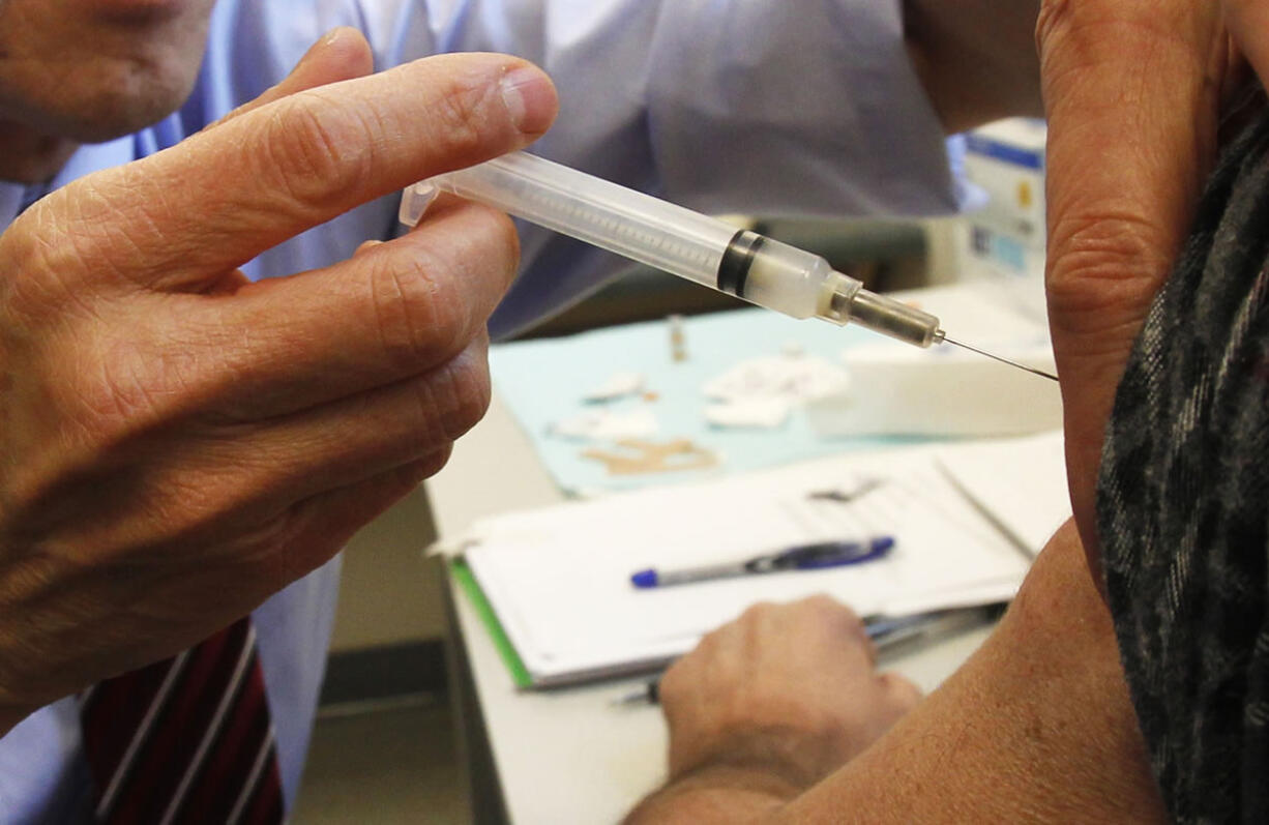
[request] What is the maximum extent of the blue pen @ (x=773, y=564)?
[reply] about 0.135 m
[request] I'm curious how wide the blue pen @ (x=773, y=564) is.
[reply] about 0.009 m
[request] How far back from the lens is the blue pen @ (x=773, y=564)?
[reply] about 0.867 m
